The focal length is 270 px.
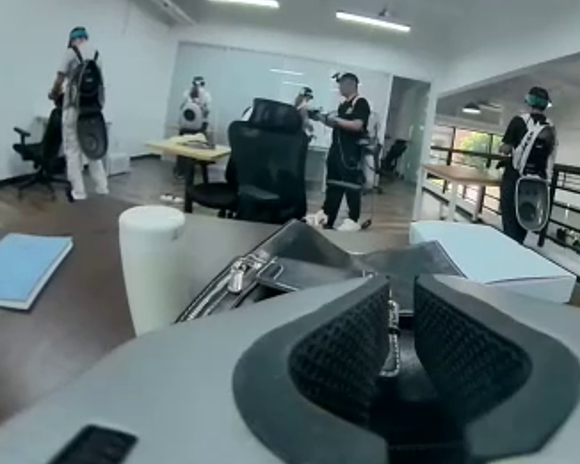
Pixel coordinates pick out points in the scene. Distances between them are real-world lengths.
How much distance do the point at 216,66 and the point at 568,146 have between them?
9.218 metres

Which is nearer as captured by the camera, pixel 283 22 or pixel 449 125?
pixel 283 22

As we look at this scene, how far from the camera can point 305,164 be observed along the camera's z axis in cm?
166.5

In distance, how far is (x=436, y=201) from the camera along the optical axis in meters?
4.411

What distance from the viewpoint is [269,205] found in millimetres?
1160

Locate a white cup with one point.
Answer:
(153, 265)

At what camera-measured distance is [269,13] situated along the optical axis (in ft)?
14.173

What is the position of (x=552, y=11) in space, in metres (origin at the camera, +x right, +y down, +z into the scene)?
(2.672, -2.276, 1.248)

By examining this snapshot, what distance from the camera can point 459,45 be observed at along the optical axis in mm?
3369

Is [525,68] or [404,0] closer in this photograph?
[525,68]

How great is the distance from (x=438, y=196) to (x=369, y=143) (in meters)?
2.885

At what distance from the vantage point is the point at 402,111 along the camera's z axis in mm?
4796

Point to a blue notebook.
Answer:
(9, 269)

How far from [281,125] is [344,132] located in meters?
1.164

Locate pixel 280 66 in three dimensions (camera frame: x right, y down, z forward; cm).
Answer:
(-38.4, -305.9, 466.0)

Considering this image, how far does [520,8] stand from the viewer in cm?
171.3

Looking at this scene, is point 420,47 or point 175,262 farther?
point 420,47

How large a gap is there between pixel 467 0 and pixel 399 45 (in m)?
1.640

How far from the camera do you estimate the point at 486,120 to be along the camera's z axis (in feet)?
15.660
